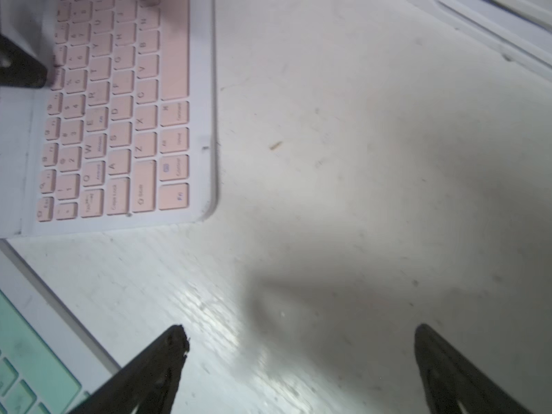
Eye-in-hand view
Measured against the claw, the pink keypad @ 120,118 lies left.
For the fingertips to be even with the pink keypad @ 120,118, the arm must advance 95 millimetres.
